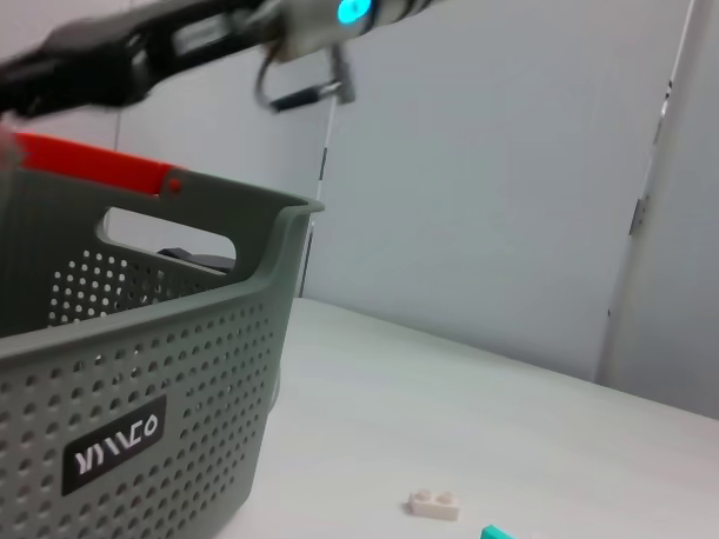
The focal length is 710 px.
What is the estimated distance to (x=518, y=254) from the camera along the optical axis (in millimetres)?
904

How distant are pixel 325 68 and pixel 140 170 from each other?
1.558ft

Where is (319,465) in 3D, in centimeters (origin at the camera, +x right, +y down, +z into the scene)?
(-2.9, 14.3, 52.4)

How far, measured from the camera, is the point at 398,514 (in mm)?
479

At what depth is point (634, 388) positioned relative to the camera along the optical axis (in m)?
0.885

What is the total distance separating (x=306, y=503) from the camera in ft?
1.545

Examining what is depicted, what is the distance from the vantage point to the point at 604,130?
850mm

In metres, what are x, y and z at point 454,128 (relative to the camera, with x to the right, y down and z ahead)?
(0.120, -0.177, 0.905)

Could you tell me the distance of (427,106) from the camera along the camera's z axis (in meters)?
0.911

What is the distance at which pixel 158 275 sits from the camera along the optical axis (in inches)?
19.50

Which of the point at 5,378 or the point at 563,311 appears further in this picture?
the point at 563,311

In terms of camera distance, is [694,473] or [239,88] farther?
[239,88]

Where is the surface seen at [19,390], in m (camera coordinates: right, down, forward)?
(-0.110, 0.039, 0.233)

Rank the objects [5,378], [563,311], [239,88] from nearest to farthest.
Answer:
[5,378], [239,88], [563,311]

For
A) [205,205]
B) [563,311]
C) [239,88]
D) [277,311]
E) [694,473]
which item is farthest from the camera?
[563,311]

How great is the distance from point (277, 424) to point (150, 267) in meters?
0.169

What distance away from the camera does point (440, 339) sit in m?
0.925

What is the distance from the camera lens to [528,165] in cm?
88.3

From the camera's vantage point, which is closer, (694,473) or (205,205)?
(205,205)

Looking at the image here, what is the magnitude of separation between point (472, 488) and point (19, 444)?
0.370 meters

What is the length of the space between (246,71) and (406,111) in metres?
0.242

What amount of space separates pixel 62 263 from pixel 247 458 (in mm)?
208

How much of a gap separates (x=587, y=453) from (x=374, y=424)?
195 mm
